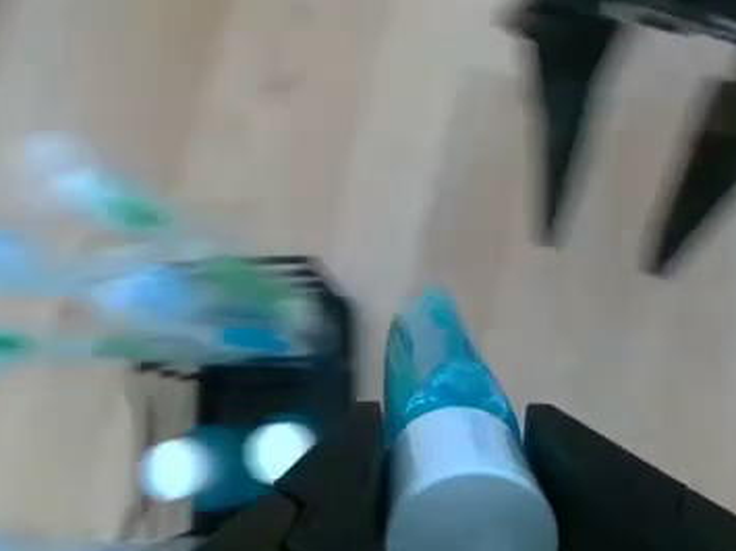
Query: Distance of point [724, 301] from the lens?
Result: Approximately 337 millimetres.
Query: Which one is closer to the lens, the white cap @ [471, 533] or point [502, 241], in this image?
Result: The nearer one is the white cap @ [471, 533].
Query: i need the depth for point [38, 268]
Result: 210 millimetres or so.
